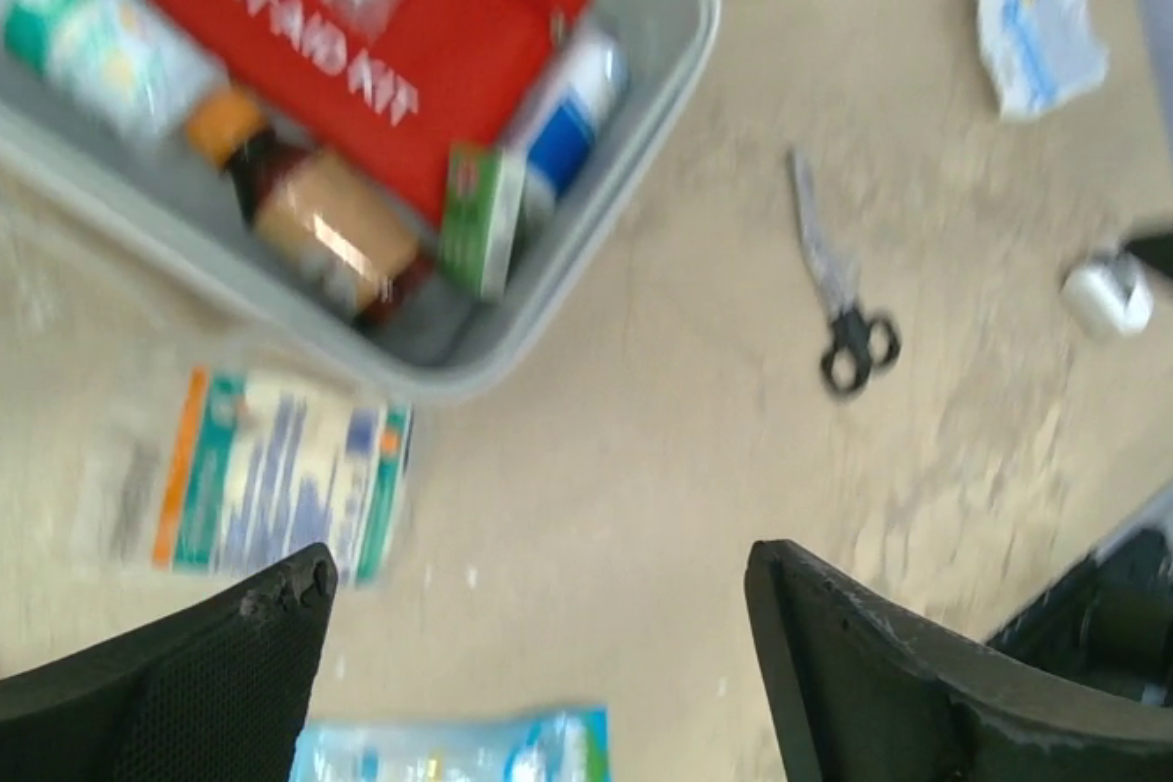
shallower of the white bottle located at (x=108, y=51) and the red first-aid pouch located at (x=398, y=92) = The white bottle
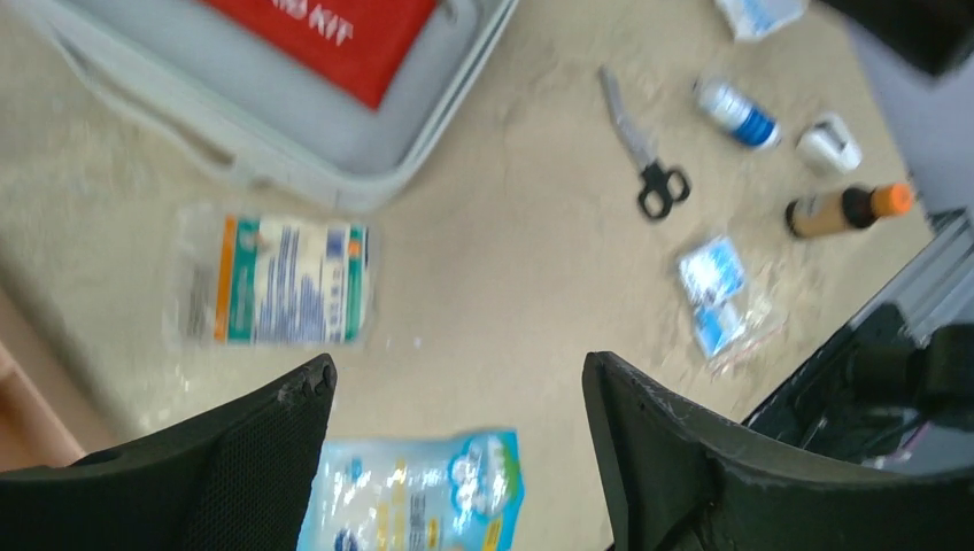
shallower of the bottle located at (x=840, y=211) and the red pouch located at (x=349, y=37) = The red pouch
